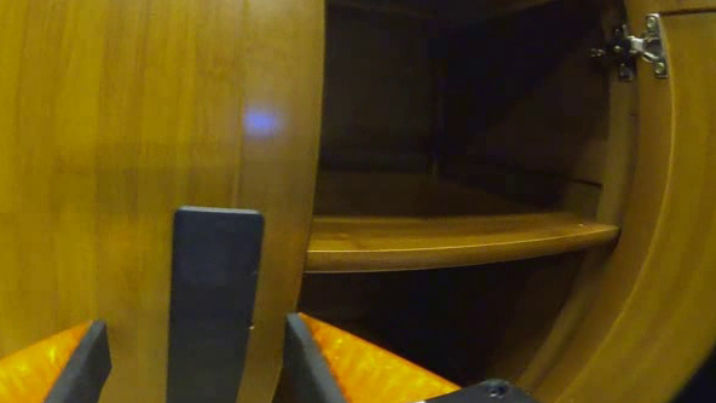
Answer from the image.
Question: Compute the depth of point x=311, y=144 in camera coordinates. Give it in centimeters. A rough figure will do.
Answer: 12cm

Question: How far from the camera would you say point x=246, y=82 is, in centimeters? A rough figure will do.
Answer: 11cm

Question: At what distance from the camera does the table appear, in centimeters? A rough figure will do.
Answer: not in frame

